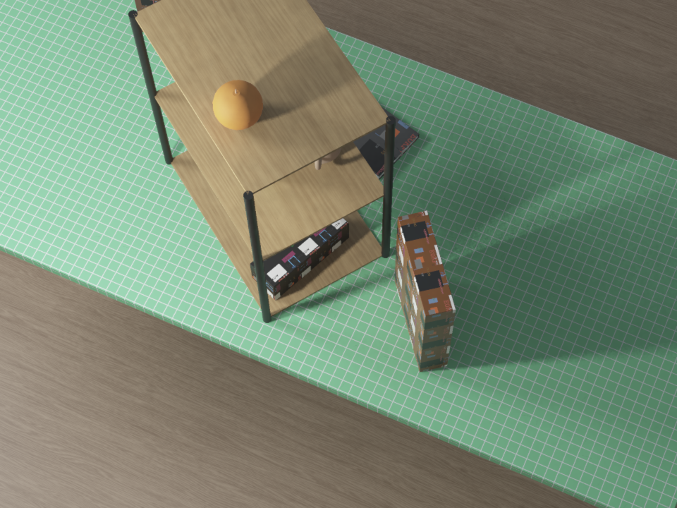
The direct distance between the box at (424, 291) and the spot at pixel (288, 233) works out to 0.27 m.
Along the camera's viewing axis, the box at (424, 291) is 2.62 m out.
The segment joining the spot at pixel (549, 197) and the spot at pixel (313, 265) has a length of 0.51 m.
Relative to the camera, the spot at pixel (350, 176) sits at a depth of 2.74 m.
The depth of the spot at pixel (546, 365) is 2.86 m.
The spot at pixel (288, 233) lies at roughly 2.69 m from the camera.
The picture puts the spot at pixel (62, 33) at a depth of 3.20 m.
